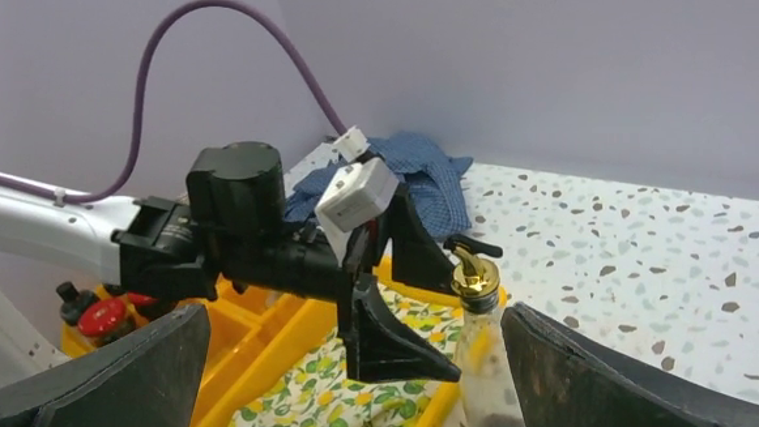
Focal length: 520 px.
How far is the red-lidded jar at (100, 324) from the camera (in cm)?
65.3
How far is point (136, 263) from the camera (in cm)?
40.5
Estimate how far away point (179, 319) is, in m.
0.127
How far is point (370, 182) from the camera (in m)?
0.331
